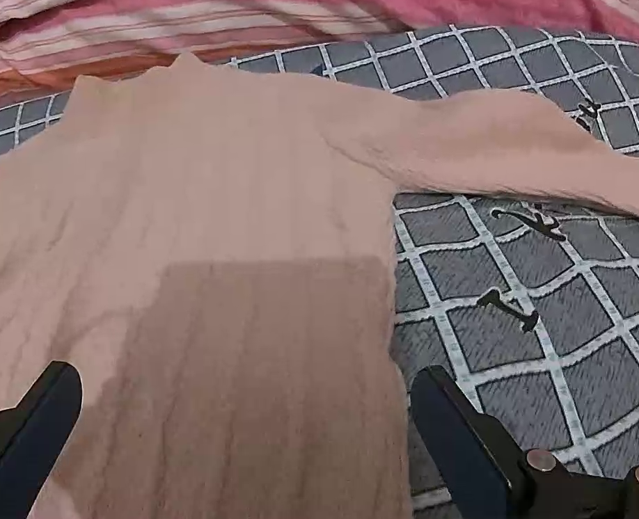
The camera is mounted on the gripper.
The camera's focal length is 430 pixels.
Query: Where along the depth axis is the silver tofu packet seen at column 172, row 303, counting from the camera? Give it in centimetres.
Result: Silver tofu packet not visible
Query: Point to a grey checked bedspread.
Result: column 587, row 305
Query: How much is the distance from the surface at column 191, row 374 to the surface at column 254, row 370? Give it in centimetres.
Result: 2.5 cm
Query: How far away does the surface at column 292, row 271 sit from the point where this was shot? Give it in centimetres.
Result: 19.8 cm
